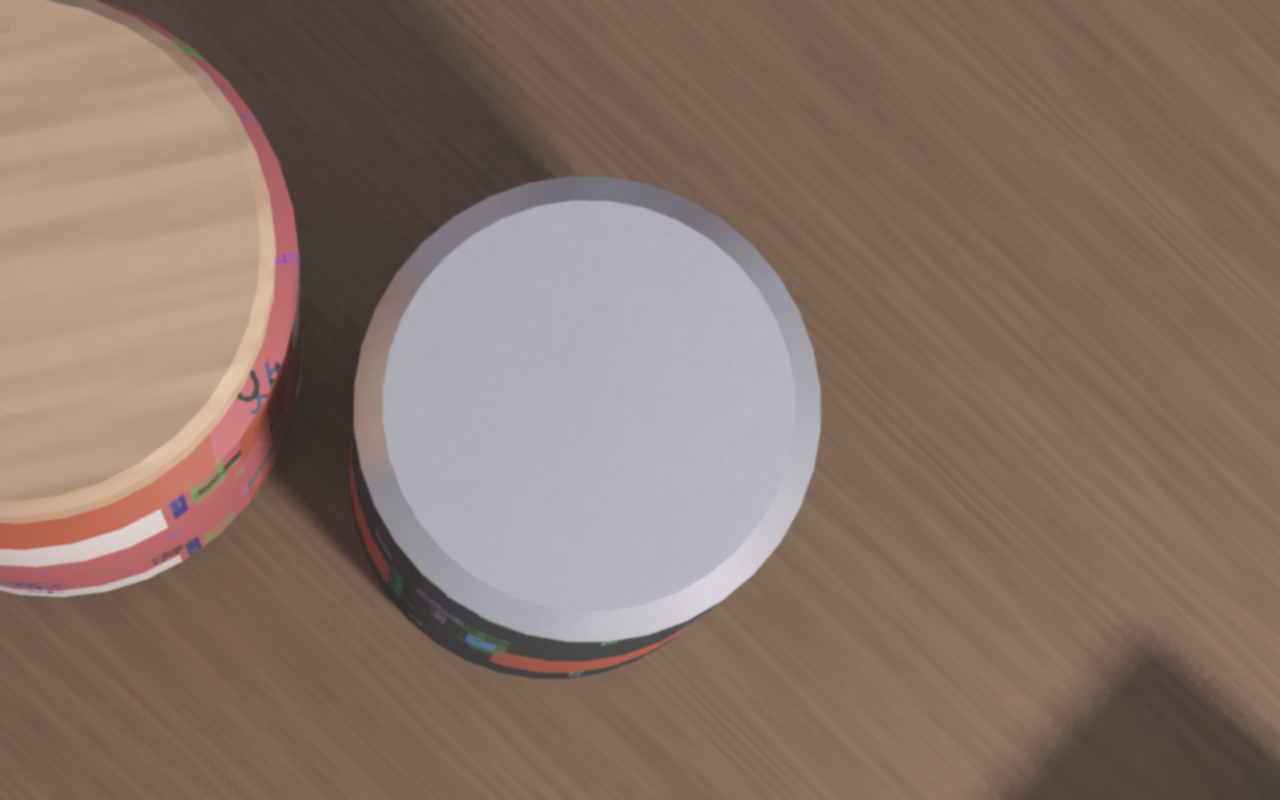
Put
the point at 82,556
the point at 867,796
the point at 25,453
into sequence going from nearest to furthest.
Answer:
the point at 25,453 < the point at 82,556 < the point at 867,796

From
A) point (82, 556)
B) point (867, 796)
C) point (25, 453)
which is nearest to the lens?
point (25, 453)

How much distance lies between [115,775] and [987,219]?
17.1 cm

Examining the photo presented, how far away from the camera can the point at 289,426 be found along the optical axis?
0.789m

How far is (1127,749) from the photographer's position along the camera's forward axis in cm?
80.3

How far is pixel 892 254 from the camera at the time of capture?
80.9cm

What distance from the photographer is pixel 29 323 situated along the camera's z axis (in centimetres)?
66.7

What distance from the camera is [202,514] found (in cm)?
73.7

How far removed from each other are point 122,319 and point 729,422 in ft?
0.282

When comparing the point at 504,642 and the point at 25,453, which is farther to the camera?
the point at 504,642

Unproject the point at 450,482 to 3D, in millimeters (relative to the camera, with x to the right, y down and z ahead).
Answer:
(-26, 12, 678)

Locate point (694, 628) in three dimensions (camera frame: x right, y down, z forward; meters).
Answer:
(0.009, 0.038, 0.801)

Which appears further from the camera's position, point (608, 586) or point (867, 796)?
point (867, 796)

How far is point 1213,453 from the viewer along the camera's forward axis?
2.655 ft

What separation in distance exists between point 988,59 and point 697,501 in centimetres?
15.9

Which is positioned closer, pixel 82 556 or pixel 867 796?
pixel 82 556

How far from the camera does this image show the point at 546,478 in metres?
0.679

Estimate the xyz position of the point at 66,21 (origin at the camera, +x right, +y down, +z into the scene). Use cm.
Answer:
(-7.9, -5.2, 67.2)

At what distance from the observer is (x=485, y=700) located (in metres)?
0.797

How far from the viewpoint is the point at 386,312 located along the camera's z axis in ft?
2.239

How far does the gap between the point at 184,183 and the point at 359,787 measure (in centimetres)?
15.6

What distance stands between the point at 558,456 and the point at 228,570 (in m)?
0.132

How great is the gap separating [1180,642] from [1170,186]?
7.6 centimetres
